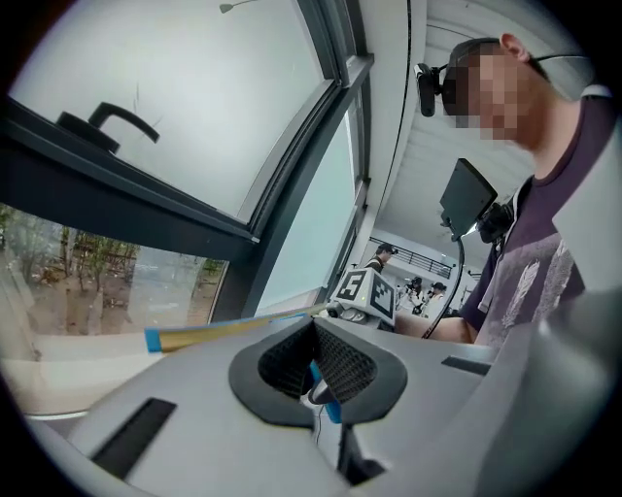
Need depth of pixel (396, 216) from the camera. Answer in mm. Depth: 3269mm.
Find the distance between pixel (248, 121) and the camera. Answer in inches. 12.3in, roughly.
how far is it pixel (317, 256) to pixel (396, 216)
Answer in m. Around 2.885m, point to point.
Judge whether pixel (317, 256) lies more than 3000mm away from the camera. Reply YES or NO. NO
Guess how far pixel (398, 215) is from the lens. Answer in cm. Maybe 312.6cm.
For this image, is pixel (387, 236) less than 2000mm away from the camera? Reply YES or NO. NO
